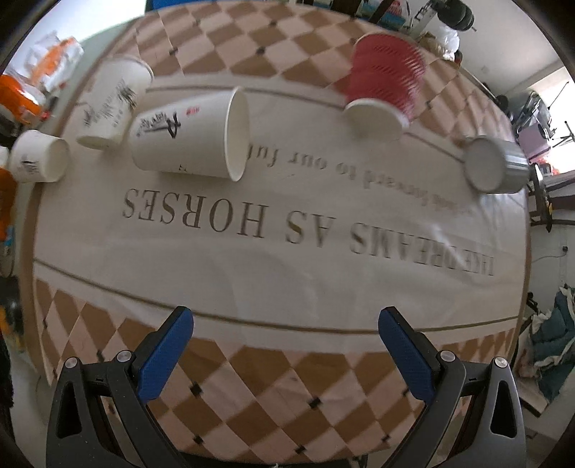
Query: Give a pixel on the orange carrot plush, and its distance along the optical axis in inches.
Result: Not visible
Query: Is there a larger white printed cup in this image? Answer yes or no.
Result: Yes
Query: Where in the image can you see a red ribbed cup?
Result: (385, 90)
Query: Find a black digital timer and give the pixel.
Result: Can't see any black digital timer
